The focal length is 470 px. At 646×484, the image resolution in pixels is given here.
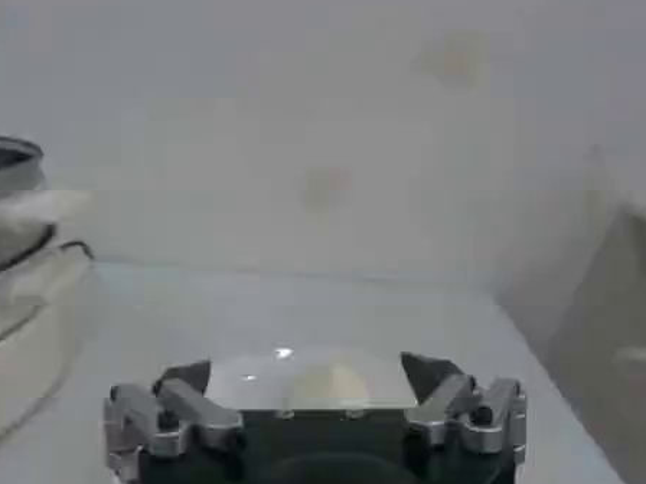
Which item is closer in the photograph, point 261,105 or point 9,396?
point 9,396

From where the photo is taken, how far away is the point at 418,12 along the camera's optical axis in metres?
0.592

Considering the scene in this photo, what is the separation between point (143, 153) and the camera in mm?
657

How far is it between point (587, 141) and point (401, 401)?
45.6 centimetres

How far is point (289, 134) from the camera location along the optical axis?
64.6cm

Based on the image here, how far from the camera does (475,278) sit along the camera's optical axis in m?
0.720

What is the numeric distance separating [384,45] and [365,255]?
0.947 feet

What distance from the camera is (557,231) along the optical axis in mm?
701

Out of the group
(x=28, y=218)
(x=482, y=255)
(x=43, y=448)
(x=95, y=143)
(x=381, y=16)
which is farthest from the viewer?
(x=482, y=255)

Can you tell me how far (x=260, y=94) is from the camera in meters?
0.627

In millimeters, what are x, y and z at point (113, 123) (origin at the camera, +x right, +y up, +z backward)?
(-295, 167, -642)

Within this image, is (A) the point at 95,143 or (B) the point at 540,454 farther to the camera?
(A) the point at 95,143

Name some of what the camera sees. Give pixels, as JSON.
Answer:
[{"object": "bun", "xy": [319, 381]}]

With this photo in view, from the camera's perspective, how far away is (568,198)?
2.243 feet

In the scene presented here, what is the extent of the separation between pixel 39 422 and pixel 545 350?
0.726 m

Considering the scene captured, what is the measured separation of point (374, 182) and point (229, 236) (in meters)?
0.226

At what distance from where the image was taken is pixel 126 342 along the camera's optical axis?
512mm

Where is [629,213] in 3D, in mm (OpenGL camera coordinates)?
(429, 39, -693)
